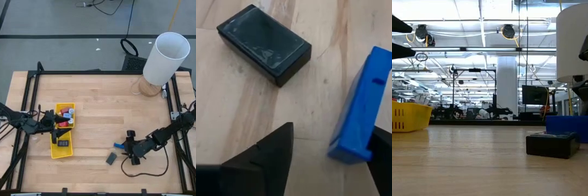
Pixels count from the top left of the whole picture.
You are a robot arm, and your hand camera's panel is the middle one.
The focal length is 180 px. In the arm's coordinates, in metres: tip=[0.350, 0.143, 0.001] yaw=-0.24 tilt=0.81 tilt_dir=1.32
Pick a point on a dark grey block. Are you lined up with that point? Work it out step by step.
Dark grey block: pixel (265, 44)
Spot straight below the gripper: (326, 129)
Gap right in the picture ~ -0.040 m
Gap up in the picture ~ 0.050 m
Picture right, in the arm's axes = (cos(yaw), sin(yaw)) = (cos(-0.24), sin(-0.24)) = (0.971, -0.238)
Picture up, in the arm's axes = (-sin(yaw), cos(yaw)) = (0.238, 0.971)
Move = gap right * picture right + gap up * picture up = -0.040 * (0.971, -0.238) + 0.050 * (0.238, 0.971) = (-0.027, 0.058) m
Goal = tip + move = (0.350, 0.143) + (-0.027, 0.058) = (0.323, 0.201) m
Length of the move = sqrt((-0.027)**2 + 0.058**2) = 0.064 m
Lined up (within 0.02 m)? 0.064 >= 0.02, so no
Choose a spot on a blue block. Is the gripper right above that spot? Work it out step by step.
Blue block: pixel (363, 106)
Spot straight below the gripper: (326, 129)
Gap right in the picture ~ 0.012 m
Gap up in the picture ~ 0.000 m
Picture right, in the arm's axes = (cos(yaw), sin(yaw)) = (cos(-0.24), sin(-0.24)) = (0.971, -0.238)
Picture up, in the arm's axes = (-sin(yaw), cos(yaw)) = (0.238, 0.971)
Move = gap right * picture right + gap up * picture up = 0.012 * (0.971, -0.238) + 0.000 * (0.238, 0.971) = (0.012, -0.003) m
Goal = tip + move = (0.350, 0.143) + (0.012, -0.003) = (0.362, 0.140) m
Length of the move = sqrt(0.012**2 + (-0.003)**2) = 0.012 m
Lined up (within 0.02 m)? 0.012 < 0.02, so yes
